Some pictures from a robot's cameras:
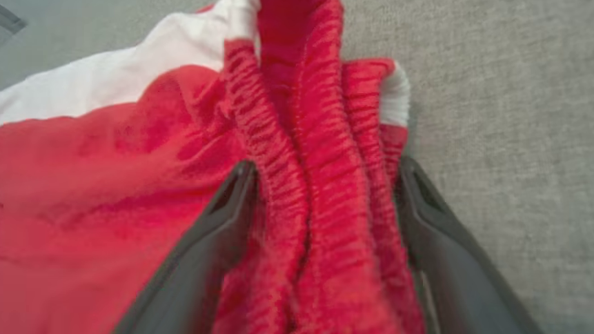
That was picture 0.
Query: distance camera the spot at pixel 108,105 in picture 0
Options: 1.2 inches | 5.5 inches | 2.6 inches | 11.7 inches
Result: 5.5 inches
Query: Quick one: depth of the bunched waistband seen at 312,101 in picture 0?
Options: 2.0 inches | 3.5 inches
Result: 3.5 inches
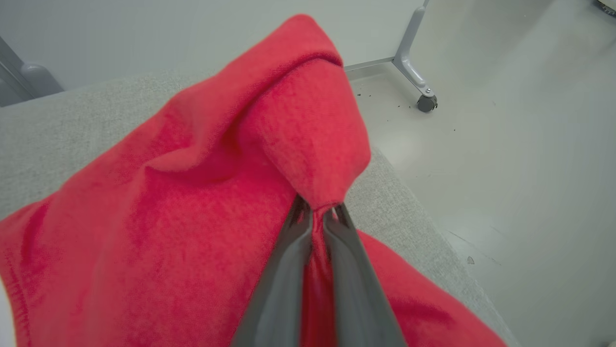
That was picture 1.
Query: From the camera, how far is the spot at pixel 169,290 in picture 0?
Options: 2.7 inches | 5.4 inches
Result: 2.7 inches
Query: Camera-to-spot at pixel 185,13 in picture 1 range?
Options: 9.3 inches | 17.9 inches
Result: 17.9 inches
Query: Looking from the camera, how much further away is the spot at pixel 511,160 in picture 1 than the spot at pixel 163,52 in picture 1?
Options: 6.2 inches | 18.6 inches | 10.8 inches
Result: 6.2 inches
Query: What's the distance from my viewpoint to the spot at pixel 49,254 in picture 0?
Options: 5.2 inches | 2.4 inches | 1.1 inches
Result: 5.2 inches
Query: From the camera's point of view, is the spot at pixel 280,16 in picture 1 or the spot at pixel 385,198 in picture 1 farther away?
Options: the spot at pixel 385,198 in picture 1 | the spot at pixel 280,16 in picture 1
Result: the spot at pixel 280,16 in picture 1
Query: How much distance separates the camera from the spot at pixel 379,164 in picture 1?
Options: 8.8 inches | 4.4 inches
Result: 8.8 inches
